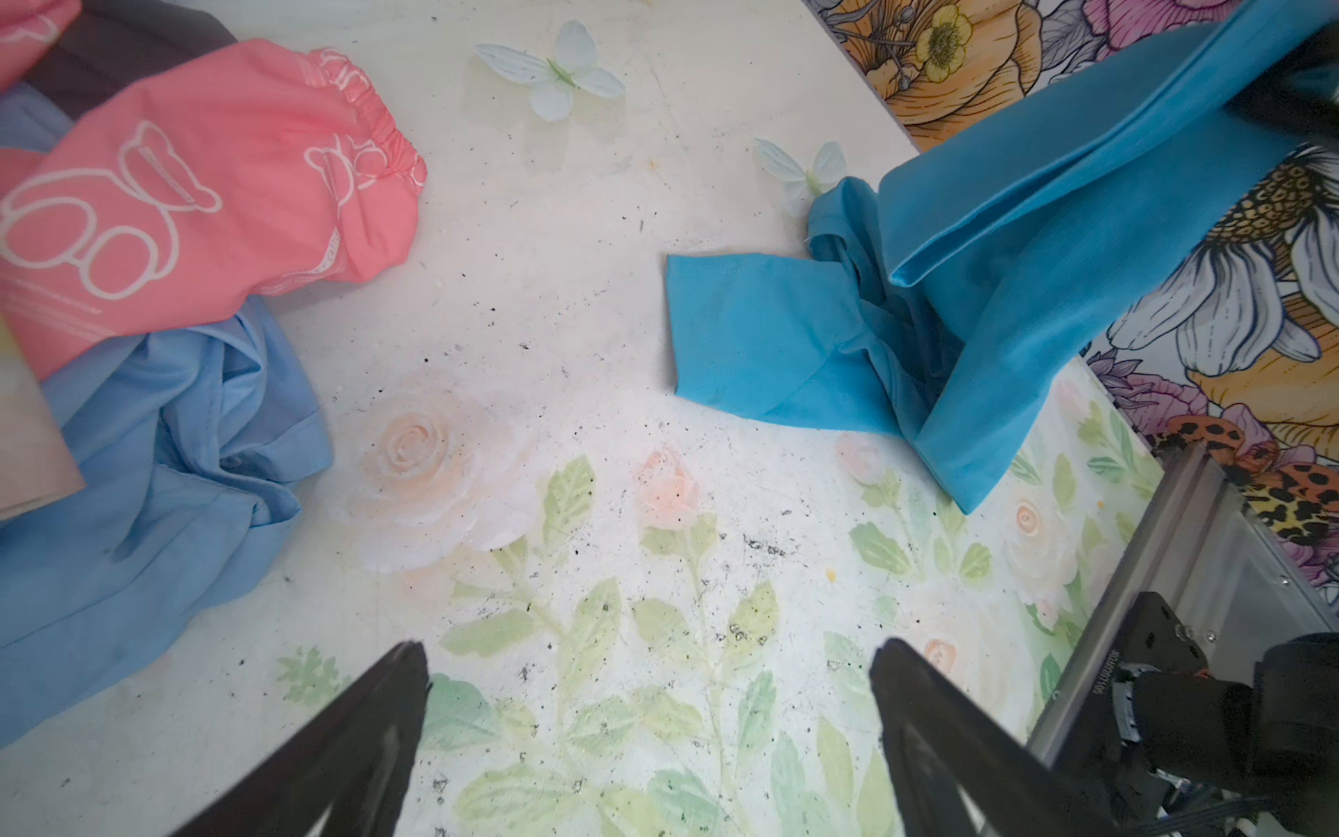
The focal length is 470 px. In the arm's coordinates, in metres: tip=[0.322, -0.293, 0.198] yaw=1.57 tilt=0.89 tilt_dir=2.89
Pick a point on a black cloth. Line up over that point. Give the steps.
Black cloth: at (127, 39)
Going straight down, the gripper lands at: (555, 635)
Offset right in the picture ~ -0.212 m
Offset up in the picture ~ 0.234 m
Picture right, in the arm's axes = (cos(yaw), sin(yaw)) = (cos(1.57), sin(1.57)) = (0.001, 1.000)
Picture up, in the arm's axes = (-sin(yaw), cos(yaw)) = (-1.000, 0.001)
Move = offset right * picture right + offset up * picture up = -0.212 * (0.001, 1.000) + 0.234 * (-1.000, 0.001) = (-0.234, -0.212) m
Target = tip + move = (0.322, -0.293) + (-0.234, -0.212) = (0.088, -0.505) m
Length of the move = sqrt((-0.234)**2 + (-0.212)**2) = 0.316 m
Already lined up (within 0.02 m)? 0.316 >= 0.02, so no
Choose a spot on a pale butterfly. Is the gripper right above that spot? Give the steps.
Pale butterfly: at (569, 71)
Going straight down, the gripper lands at: (555, 635)
Offset right in the picture ~ -0.016 m (as if seen from straight overhead; perspective puts the point's pixel right of the landing spot)
Offset up in the picture ~ 0.403 m
Picture right, in the arm's axes = (cos(yaw), sin(yaw)) = (cos(1.57), sin(1.57)) = (0.001, 1.000)
Picture up, in the arm's axes = (-sin(yaw), cos(yaw)) = (-1.000, 0.001)
Move = offset right * picture right + offset up * picture up = -0.016 * (0.001, 1.000) + 0.403 * (-1.000, 0.001) = (-0.403, -0.016) m
Target = tip + move = (0.322, -0.293) + (-0.403, -0.016) = (-0.081, -0.309) m
Length of the move = sqrt((-0.403)**2 + (-0.016)**2) = 0.403 m
Lined up (within 0.02 m)? 0.403 >= 0.02, so no
